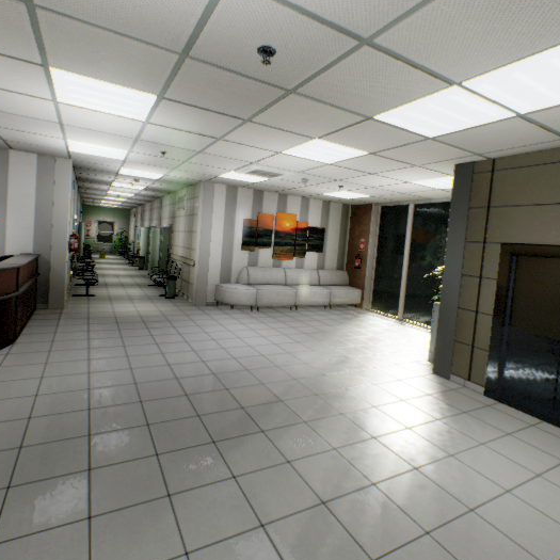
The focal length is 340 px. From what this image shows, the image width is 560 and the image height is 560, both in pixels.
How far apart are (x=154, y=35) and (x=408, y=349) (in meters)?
6.38

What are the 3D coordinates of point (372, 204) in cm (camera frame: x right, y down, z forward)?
(285, -235, 1037)

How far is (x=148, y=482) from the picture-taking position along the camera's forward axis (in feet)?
8.71

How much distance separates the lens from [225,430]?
343 centimetres

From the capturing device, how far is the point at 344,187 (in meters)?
7.95

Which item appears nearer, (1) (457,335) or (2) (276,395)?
(2) (276,395)

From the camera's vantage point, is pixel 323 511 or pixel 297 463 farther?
pixel 297 463

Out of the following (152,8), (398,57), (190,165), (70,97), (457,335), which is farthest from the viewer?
(190,165)

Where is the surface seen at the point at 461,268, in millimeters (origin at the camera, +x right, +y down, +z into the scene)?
(2701, -189, 5106)

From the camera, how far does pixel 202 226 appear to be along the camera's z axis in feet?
29.1

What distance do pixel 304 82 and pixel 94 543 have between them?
366 centimetres

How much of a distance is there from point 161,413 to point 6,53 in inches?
142

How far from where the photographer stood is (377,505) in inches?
104

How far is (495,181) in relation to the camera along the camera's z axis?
469 centimetres

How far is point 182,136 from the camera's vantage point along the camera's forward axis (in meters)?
4.81

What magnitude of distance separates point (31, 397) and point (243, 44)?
4.05 meters

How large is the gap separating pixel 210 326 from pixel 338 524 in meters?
5.12

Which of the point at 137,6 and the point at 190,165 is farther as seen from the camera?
the point at 190,165

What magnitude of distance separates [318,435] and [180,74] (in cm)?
364

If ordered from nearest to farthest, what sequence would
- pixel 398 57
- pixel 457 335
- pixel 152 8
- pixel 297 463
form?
pixel 152 8, pixel 398 57, pixel 297 463, pixel 457 335

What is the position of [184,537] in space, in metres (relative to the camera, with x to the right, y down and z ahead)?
(-0.60, 1.59, 2.23)

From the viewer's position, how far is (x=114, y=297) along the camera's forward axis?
369 inches

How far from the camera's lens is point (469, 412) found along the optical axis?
4.30 metres
